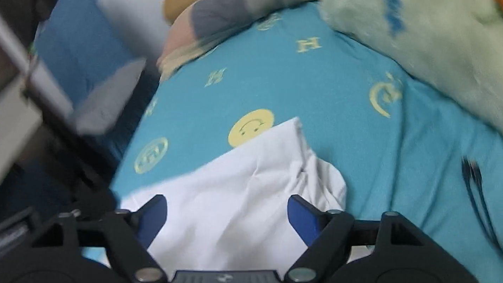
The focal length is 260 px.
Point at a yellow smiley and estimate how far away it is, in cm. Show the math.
Pixel: (251, 127)
Opposite edges: (227, 137), (272, 113)
Apparent size = √((272 − 227)² + (137 − 113)²) = 51 px
Physical size ≈ 7.0 cm
Depth = focal length × physical size / apparent size = 260 × 7.0 / 51 = 35.7 cm
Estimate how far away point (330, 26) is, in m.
0.395
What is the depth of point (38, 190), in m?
0.923
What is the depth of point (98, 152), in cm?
87.4
